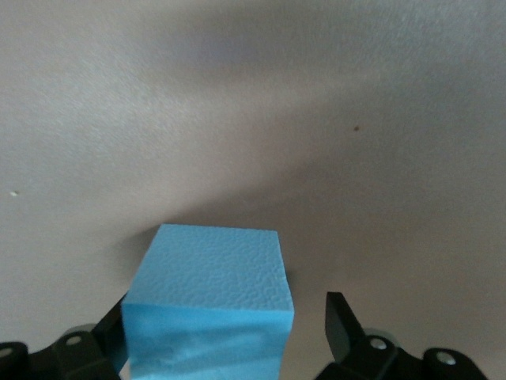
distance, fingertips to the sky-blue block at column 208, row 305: 0.063 m
